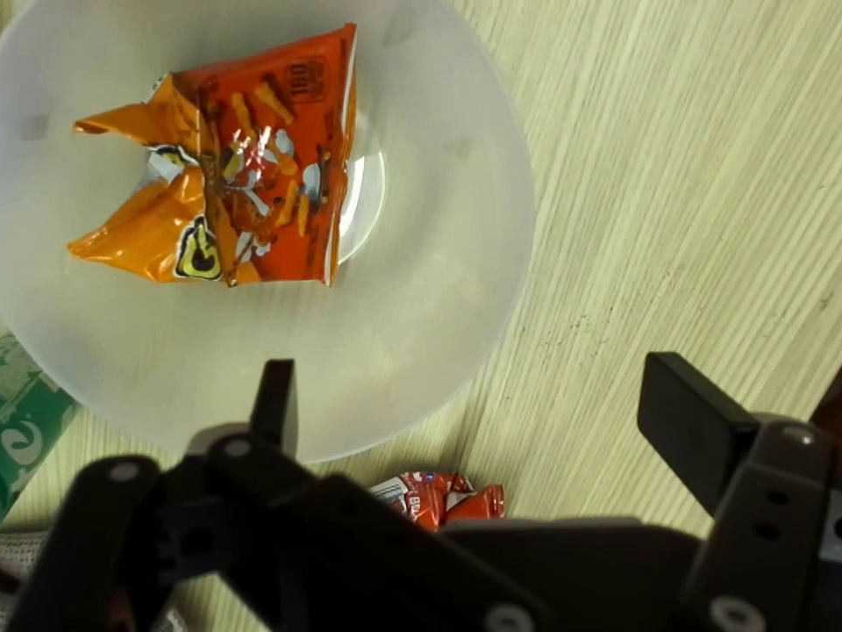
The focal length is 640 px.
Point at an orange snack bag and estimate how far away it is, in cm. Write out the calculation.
Pixel: (272, 166)
Opposite edges: (206, 279), (217, 63)
Span in pixels = √((217 − 206)² + (279 − 63)²) = 216 px
Real span ≈ 8.2 cm
Depth = focal length × real span ÷ span in pixels = 640 × 8.2 ÷ 216 = 24.3 cm
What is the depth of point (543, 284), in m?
0.330
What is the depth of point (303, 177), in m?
0.266
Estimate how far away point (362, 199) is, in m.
0.310
